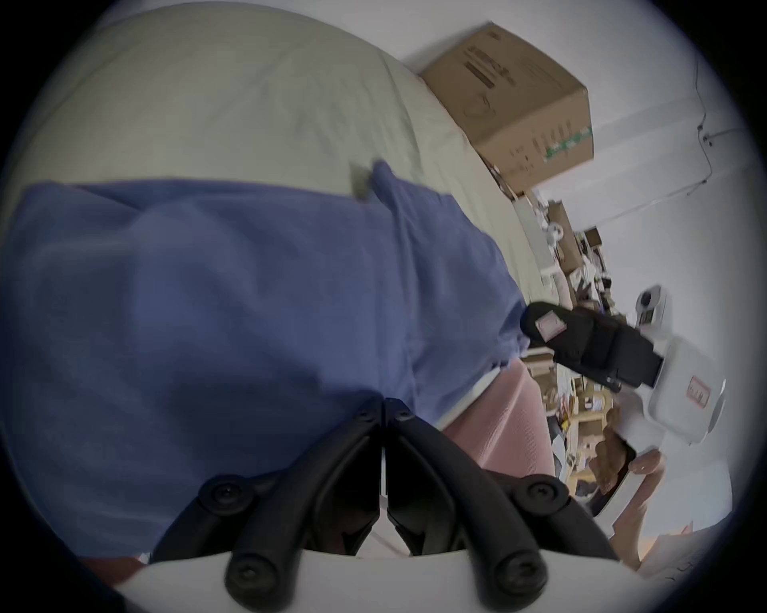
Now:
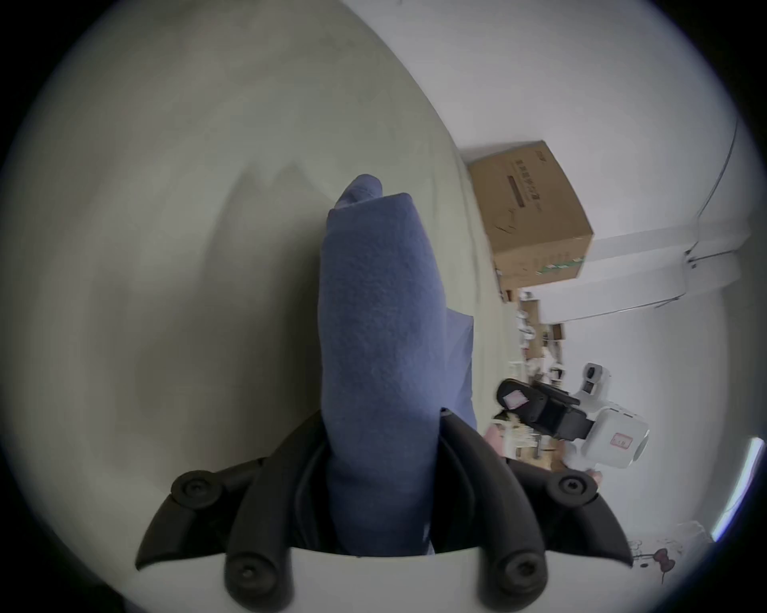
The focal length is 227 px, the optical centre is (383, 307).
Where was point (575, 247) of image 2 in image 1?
[573, 111]
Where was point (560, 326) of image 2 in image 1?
[595, 230]
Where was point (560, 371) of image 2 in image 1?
[606, 281]
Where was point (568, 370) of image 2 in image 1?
[615, 281]
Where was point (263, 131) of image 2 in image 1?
out of view
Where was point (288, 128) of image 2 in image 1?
out of view
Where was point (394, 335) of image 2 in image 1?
moved
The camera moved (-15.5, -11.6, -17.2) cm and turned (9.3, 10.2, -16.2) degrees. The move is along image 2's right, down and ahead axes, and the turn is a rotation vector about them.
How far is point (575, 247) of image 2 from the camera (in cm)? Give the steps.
Same point in image 1: (573, 111)
Lens distortion: too large to triangulate
Depth by eye ≈ 75.3 cm
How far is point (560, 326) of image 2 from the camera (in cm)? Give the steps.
Same point in image 1: (595, 230)
Lens distortion: too large to triangulate
Depth by eye ≈ 253.3 cm
